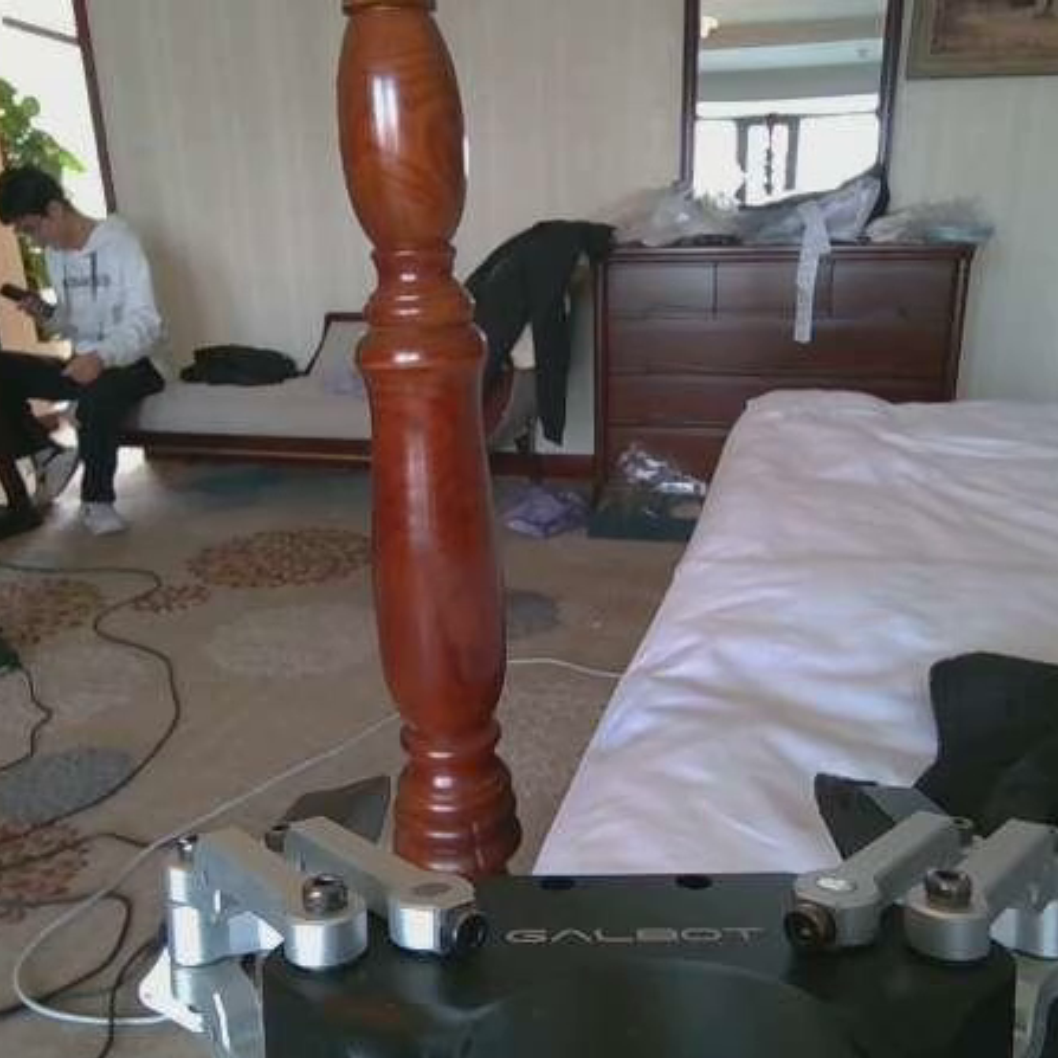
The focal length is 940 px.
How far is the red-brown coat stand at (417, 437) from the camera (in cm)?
64.1
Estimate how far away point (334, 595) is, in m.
2.537
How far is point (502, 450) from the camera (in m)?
3.525
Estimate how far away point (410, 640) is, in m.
0.677
